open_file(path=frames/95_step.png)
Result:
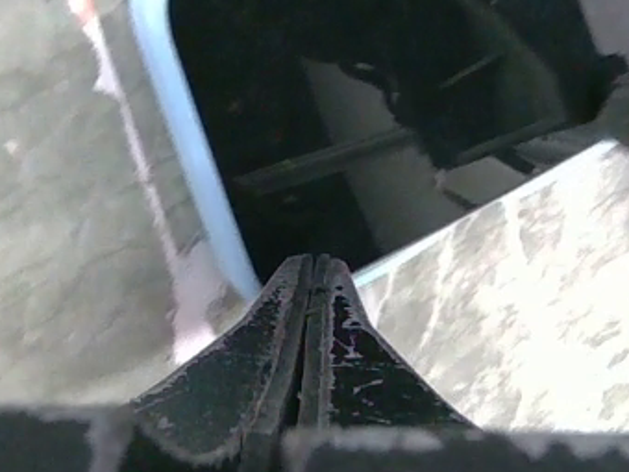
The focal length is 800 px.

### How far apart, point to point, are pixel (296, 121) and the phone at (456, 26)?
3.7cm

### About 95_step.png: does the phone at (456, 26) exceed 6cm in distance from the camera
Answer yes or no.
yes

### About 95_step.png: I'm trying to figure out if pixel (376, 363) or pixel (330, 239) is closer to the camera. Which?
pixel (376, 363)

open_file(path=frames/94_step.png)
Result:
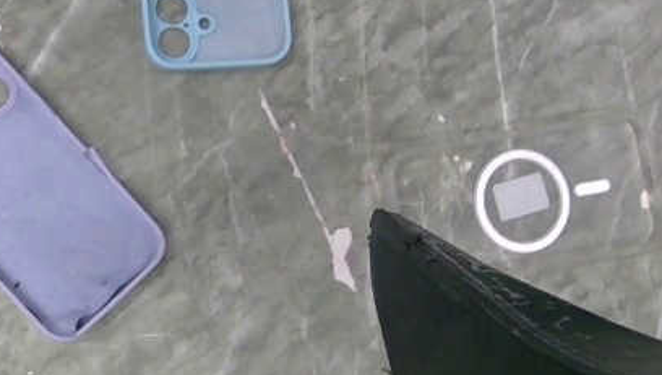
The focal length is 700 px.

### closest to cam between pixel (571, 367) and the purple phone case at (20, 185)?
pixel (571, 367)

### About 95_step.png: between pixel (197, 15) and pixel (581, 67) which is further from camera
pixel (581, 67)

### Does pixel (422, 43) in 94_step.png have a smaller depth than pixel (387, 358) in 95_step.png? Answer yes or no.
no

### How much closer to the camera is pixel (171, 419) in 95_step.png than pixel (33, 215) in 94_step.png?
25.0cm

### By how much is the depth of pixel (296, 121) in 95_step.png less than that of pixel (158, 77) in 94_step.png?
20.8cm

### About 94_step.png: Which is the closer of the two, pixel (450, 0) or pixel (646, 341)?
pixel (646, 341)

